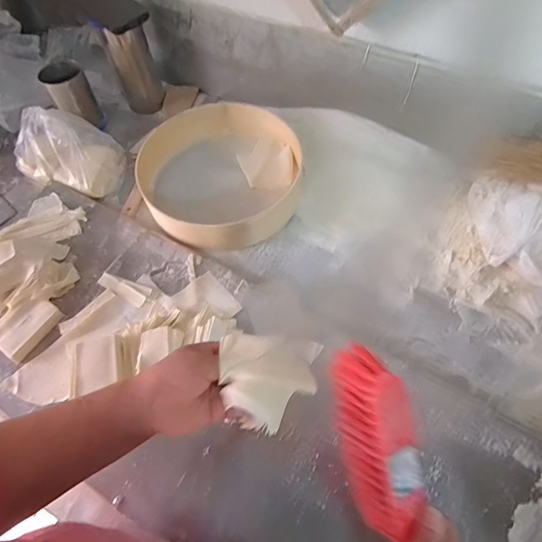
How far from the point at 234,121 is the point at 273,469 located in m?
0.625

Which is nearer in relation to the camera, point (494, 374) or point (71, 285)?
point (494, 374)

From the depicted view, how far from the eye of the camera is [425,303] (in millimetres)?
622

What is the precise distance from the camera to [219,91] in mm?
882

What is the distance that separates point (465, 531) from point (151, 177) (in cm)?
74.6

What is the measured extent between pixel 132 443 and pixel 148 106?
76.9 centimetres

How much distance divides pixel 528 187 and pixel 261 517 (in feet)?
2.029

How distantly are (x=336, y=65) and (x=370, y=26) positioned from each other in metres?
0.092

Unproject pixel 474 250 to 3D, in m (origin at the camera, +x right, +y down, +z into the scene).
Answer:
(0.339, -0.034, 0.637)

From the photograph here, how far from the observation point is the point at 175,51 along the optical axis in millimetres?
862

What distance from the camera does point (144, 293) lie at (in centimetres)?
61.6

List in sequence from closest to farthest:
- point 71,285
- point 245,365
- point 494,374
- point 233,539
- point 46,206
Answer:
point 245,365 → point 233,539 → point 494,374 → point 71,285 → point 46,206

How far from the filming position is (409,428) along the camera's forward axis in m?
0.330

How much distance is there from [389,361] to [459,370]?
112 mm

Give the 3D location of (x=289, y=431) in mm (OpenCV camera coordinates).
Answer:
(24, 212, 503)

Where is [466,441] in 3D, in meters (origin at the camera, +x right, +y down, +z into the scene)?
(0.253, 0.221, 0.495)

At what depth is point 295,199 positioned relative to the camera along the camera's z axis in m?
0.675

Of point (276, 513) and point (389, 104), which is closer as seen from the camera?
point (276, 513)

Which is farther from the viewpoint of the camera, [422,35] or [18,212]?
[18,212]

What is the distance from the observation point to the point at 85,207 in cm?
71.8

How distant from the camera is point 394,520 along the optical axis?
326 millimetres

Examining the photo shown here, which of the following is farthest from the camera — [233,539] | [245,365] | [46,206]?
[46,206]

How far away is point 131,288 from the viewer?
61.6 centimetres
